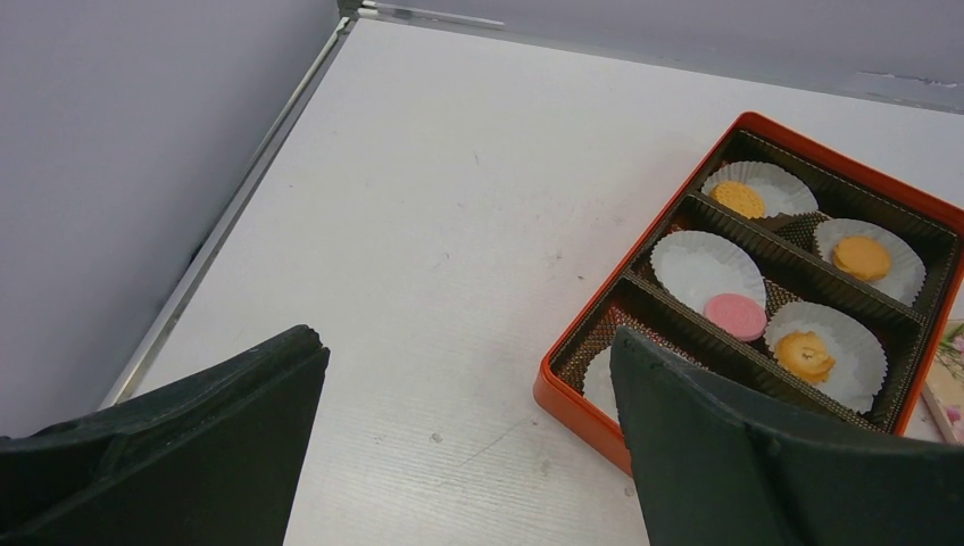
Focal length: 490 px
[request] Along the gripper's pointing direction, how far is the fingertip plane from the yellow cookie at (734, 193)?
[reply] about 262 millimetres
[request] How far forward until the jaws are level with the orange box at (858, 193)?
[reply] about 242 millimetres
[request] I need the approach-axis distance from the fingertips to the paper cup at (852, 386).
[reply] about 88 millimetres
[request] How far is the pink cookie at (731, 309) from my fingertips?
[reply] about 311 millimetres
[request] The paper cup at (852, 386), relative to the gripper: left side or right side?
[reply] right
